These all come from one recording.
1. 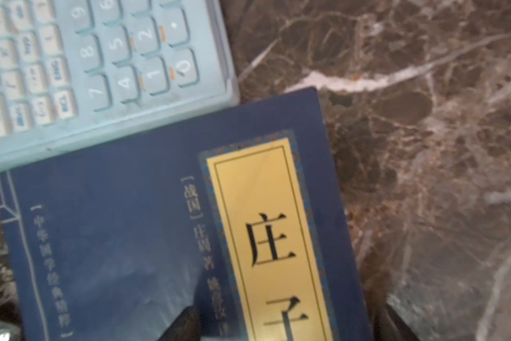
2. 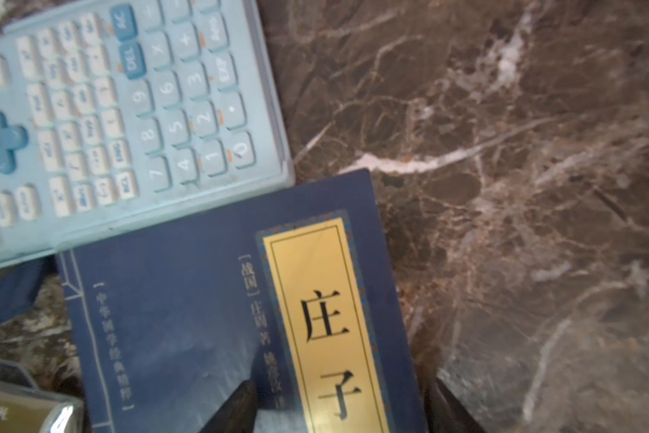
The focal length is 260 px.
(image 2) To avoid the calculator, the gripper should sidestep right.
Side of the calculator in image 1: left.
